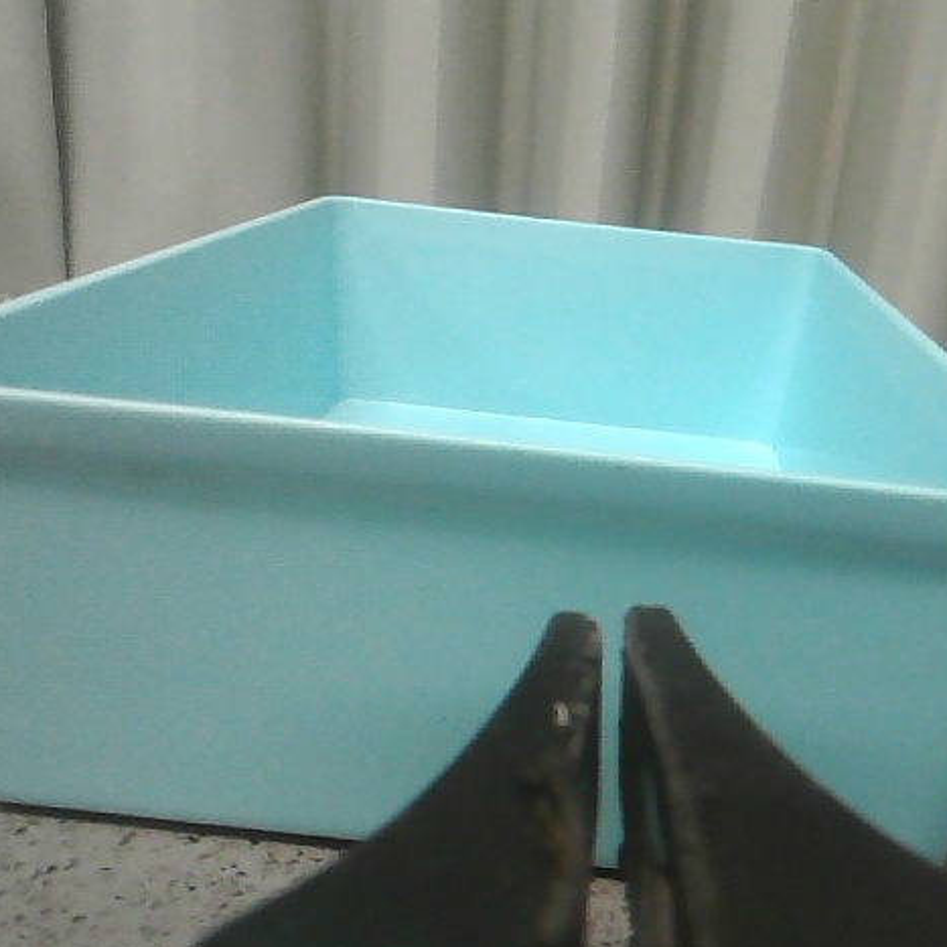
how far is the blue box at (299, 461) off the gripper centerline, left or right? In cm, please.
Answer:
Left 5.7 cm.
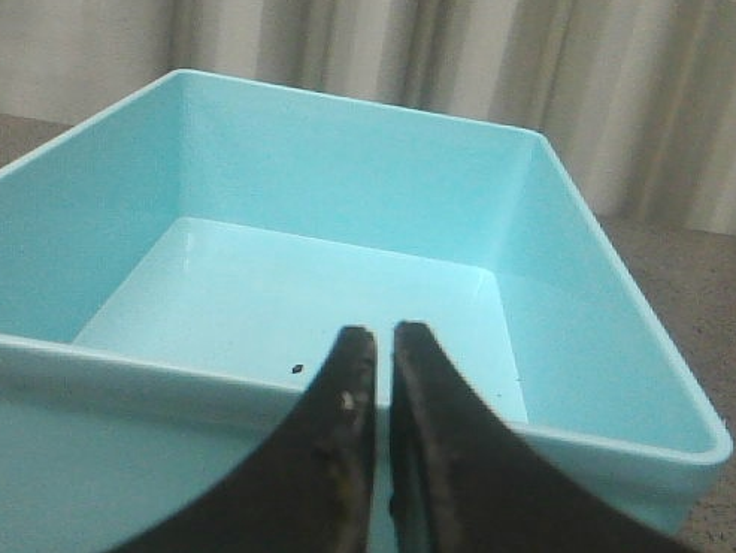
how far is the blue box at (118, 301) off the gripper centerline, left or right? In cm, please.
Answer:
Left 13.5 cm.
